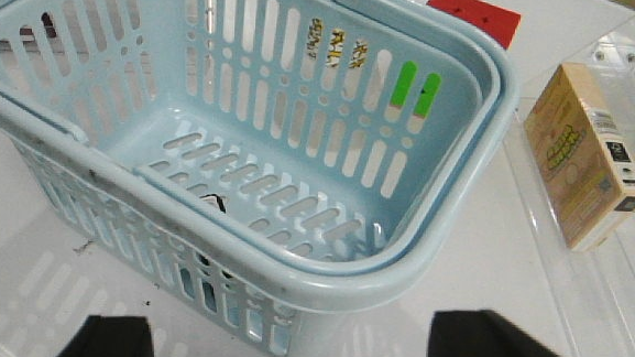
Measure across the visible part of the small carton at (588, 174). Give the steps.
Actual span ≈ 15.6 cm
Endpoints: (554, 75), (609, 232)
Apparent span = √((609 − 554)² + (232 − 75)²) = 166 px
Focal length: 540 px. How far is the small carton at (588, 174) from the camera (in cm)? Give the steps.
Distance = focal length × actual span ÷ apparent span = 540 × 15.6 ÷ 166 = 50.7 cm
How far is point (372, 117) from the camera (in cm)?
41.9
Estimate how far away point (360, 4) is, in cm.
37.0
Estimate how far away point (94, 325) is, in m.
0.103
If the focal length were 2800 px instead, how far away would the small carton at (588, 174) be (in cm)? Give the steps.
Distance = focal length × actual span ÷ apparent span = 2800 × 15.6 ÷ 166 = 263.1 cm
